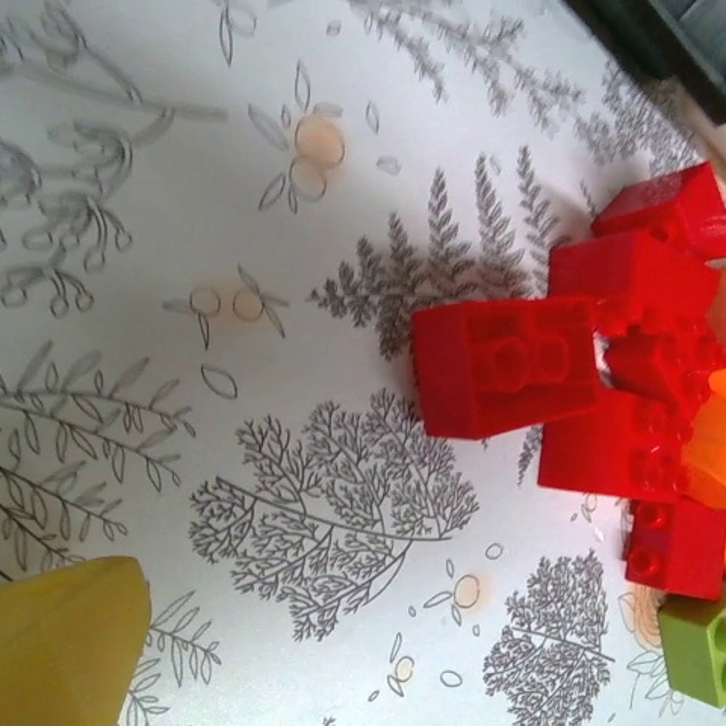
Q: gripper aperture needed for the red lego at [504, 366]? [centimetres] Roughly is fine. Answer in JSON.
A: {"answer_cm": 3}
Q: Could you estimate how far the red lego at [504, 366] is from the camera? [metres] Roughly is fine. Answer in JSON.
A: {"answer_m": 0.15}
